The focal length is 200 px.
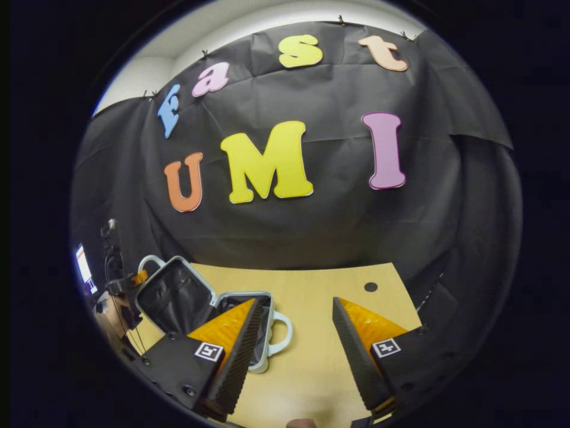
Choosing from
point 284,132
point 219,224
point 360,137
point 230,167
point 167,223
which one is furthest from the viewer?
point 167,223

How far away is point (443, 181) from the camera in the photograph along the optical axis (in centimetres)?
55.6

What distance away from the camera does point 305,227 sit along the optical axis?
72.6cm

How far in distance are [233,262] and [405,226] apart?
33.28 inches

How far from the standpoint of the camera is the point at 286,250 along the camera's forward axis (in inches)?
31.39

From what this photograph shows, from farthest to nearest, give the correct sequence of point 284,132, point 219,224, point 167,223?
point 167,223, point 219,224, point 284,132

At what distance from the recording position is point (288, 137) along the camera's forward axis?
2.081 ft

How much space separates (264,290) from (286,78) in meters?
0.99

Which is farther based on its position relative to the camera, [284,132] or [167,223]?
[167,223]

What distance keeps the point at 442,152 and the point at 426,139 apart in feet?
0.32

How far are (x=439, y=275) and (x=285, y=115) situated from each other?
3.673ft

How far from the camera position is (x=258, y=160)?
0.69 m

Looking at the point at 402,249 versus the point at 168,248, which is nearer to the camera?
the point at 402,249

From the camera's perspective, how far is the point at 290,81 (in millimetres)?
576

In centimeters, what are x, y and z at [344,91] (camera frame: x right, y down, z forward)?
(21.3, -52.8, 53.4)

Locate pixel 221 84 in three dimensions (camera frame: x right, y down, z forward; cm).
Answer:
(-32.0, -69.8, 64.9)

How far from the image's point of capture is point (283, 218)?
735mm

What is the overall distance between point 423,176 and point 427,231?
0.27 meters

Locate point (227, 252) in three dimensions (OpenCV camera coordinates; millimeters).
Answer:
(-300, 222, 913)

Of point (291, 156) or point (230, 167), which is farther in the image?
point (230, 167)

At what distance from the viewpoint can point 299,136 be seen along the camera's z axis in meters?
0.62

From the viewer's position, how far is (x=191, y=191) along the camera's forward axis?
88.0cm

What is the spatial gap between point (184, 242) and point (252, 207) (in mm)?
568
